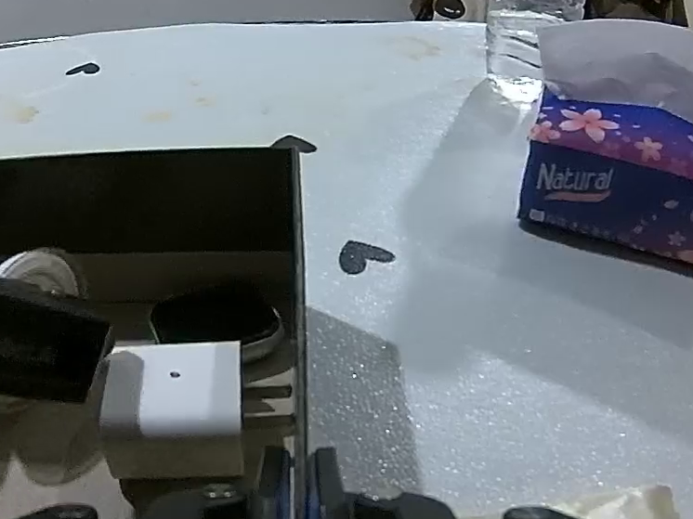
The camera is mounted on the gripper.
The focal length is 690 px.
**Question:** Suppose the white charger cube seen at (173,399) and the purple tissue pack swapped spots. In the image, which side of the white charger cube seen at (173,399) would the purple tissue pack then be on: left or right?
**Answer:** Left

**Question:** Gust hitting the white charger cube seen at (173,399) on its outward-facing side: would it move right or left in the photo?
**Answer:** Right

**Question:** If the photo is cropped starting at the lower edge, would the white charger cube seen at (173,399) be removed before the purple tissue pack?
**Answer:** Yes

**Question:** Sorting the white charger cube seen at (173,399) and the purple tissue pack by pixel row counted from the top, smallest first, which ends up first in the list: the white charger cube seen at (173,399) or the purple tissue pack?
**Answer:** The purple tissue pack

